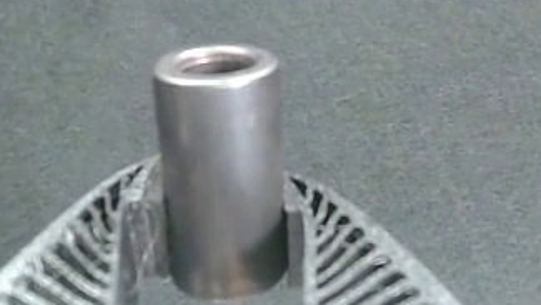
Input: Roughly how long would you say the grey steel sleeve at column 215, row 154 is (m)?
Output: About 0.039m
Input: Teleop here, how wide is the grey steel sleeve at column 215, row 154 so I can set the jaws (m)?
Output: About 0.019m
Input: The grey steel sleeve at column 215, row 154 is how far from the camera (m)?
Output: About 0.110m
